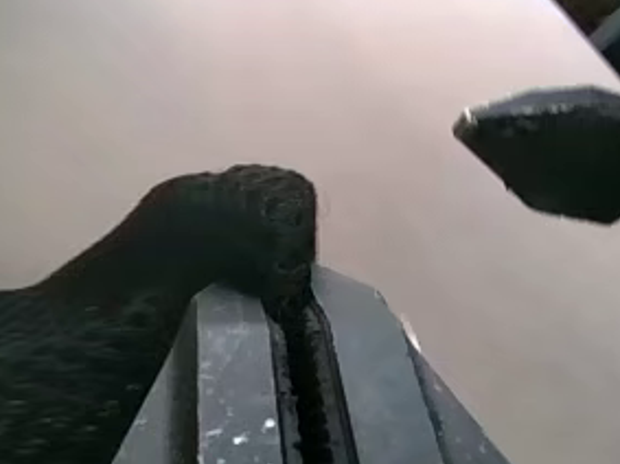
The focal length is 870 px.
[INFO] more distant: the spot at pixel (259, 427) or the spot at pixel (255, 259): The spot at pixel (255, 259).
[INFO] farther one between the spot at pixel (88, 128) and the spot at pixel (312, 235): The spot at pixel (88, 128).
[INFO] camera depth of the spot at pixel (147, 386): 9 cm.
